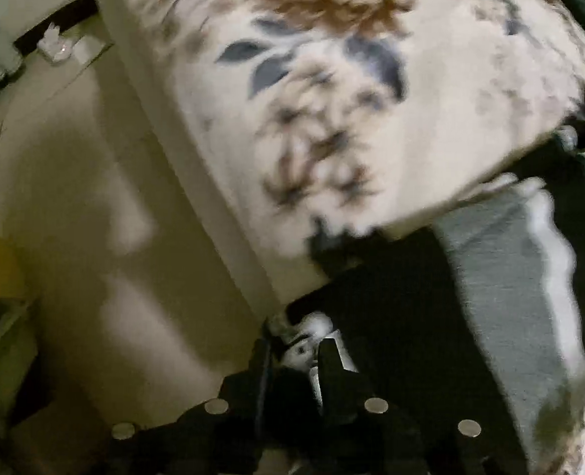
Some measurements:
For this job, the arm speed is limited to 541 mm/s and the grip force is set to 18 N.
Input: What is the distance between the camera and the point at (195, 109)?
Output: 193 mm
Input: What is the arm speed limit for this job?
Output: 541 mm/s
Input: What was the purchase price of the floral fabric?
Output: The photo does not show what the floral fabric cost, so its price cannot be determined.
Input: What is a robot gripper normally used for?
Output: A robot gripper is normally used for grasping, holding and moving objects.
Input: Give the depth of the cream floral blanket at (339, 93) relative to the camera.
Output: 163 mm
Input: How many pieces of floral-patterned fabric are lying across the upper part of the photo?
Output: There is one piece of floral-patterned fabric there.
